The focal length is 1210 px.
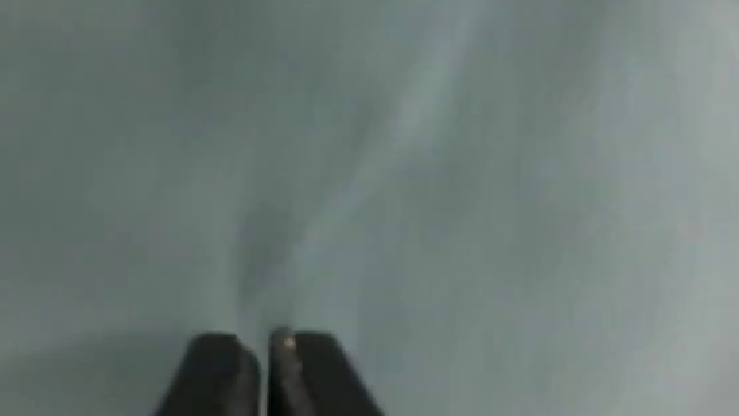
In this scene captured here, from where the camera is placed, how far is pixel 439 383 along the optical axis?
139 mm

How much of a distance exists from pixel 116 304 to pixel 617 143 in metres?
0.056

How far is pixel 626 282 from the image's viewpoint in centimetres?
13.7

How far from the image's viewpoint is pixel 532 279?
13.6cm

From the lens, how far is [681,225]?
135mm

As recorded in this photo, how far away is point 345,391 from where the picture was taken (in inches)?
4.04

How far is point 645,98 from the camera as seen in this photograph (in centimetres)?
12.9

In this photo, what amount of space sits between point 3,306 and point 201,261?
0.072ft

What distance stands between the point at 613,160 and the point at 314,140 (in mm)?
32

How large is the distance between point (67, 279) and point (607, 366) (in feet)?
0.198

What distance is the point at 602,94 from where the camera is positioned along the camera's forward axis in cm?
12.9

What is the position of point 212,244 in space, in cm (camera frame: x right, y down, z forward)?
(-1.7, 0.4, 12.9)

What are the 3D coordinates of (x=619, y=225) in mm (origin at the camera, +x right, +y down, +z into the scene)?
(27, 2, 134)

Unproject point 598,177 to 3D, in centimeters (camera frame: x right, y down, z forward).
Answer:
(2.4, -0.3, 13.2)

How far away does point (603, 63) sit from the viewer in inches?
5.04

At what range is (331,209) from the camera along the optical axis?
13.0cm
